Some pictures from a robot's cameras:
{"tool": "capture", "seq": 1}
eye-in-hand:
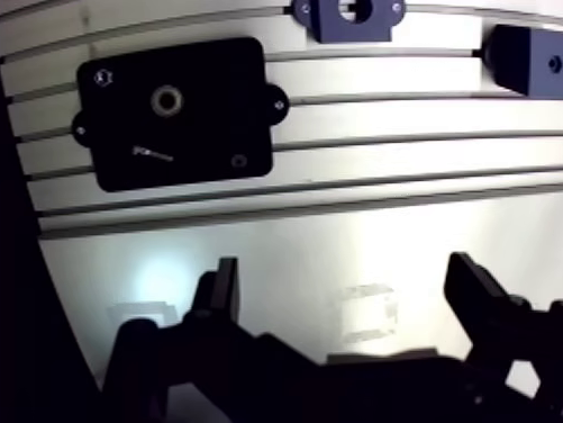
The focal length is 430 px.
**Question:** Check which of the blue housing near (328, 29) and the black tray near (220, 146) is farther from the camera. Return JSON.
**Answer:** {"estimate": "black tray"}

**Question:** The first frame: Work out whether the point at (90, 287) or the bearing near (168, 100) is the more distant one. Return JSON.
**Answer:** {"estimate": "point at (90, 287)"}

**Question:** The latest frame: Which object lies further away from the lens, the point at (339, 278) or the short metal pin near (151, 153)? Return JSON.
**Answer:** {"estimate": "point at (339, 278)"}

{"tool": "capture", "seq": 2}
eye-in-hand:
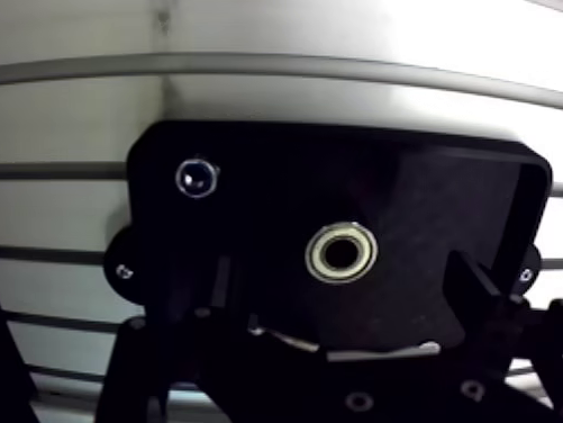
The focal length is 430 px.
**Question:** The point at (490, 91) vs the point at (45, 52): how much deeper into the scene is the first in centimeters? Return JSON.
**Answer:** {"estimate_cm": 2.5}

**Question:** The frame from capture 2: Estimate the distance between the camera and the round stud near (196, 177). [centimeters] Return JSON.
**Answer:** {"estimate_cm": 17.8}

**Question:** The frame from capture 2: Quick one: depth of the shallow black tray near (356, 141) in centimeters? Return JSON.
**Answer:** {"estimate_cm": 18.1}

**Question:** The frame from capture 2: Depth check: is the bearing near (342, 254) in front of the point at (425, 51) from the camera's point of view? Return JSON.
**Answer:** {"estimate": false}

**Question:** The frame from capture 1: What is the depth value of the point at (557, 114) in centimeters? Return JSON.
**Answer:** {"estimate_cm": 47.6}

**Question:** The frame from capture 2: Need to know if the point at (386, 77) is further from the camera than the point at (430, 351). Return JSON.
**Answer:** {"estimate": false}

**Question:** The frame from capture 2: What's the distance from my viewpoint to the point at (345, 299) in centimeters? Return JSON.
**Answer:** {"estimate_cm": 21.9}

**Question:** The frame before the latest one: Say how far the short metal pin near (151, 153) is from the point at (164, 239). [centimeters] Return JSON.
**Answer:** {"estimate_cm": 10.7}

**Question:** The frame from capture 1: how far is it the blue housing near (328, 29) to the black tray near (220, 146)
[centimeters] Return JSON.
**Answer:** {"estimate_cm": 16.9}

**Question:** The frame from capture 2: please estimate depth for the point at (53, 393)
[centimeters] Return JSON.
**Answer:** {"estimate_cm": 26.5}

